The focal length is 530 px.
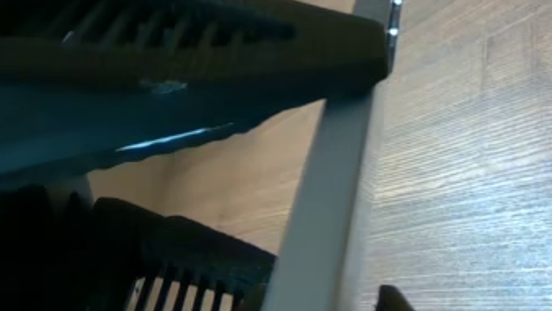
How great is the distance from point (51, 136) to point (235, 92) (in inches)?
0.97

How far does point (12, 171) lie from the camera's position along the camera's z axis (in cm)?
7.1

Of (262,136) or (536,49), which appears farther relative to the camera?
(262,136)

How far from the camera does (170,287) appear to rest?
0.466 feet

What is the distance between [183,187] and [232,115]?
705 mm

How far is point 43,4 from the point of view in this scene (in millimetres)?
94

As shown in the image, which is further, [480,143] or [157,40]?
[480,143]

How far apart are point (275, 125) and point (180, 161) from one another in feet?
0.942

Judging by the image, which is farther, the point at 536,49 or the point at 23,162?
the point at 536,49

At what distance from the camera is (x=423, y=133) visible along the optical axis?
0.360 meters

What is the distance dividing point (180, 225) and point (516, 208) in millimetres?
203

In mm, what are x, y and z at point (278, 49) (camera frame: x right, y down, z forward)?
(1, -16, 82)

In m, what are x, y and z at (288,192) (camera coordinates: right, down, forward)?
(0.013, 0.034, 0.503)

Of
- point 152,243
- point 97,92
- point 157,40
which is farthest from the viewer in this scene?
point 152,243

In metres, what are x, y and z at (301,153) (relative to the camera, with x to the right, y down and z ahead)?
(0.025, -0.003, 0.505)

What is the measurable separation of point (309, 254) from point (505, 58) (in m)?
0.288

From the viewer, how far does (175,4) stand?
0.301 feet

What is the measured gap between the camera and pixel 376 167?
0.396m

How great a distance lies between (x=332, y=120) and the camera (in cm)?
8.7

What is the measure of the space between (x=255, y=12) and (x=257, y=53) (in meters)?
0.011

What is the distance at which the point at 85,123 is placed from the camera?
7.0cm

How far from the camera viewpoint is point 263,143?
58.2cm

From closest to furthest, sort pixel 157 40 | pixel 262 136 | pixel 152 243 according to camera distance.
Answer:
1. pixel 157 40
2. pixel 152 243
3. pixel 262 136
